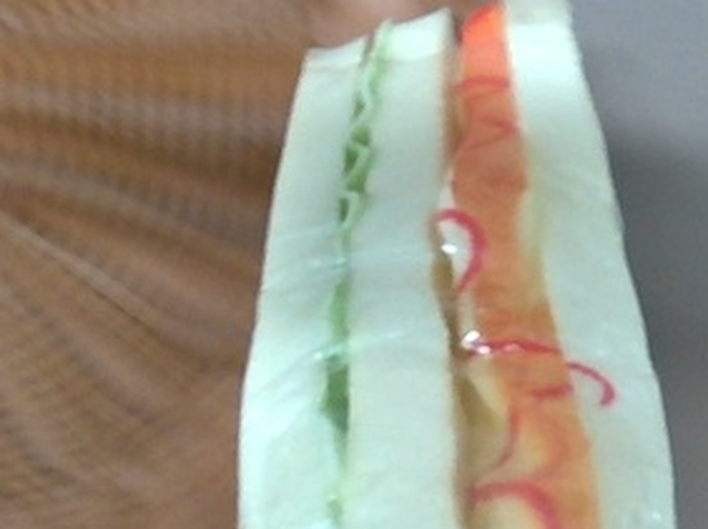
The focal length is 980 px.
Q: Is distance camera to the sandwich at [458, 470] smaller than 0.05 m?
A: No.
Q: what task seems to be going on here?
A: Unclear, maybe inspecting or handling a sandwich
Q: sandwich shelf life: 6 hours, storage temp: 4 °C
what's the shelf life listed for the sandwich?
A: The sandwich's listed shelf life is 6 hours.
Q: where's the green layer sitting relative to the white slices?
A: Between the two left white slices
Q: What's the distance from my viewpoint to point [536, 485]? (Unit: m)
A: 0.103 m.
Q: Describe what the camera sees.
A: A close-up, slightly blurry view of what looks like a sandwich made of thick white slices, with a green layer on the left and an orange layer with thin red curls on the right. It stands out against a brown, wood-like surface on the left and a plain grey area on the right. Some shiny highlights suggest it may be wrapped in clear film.
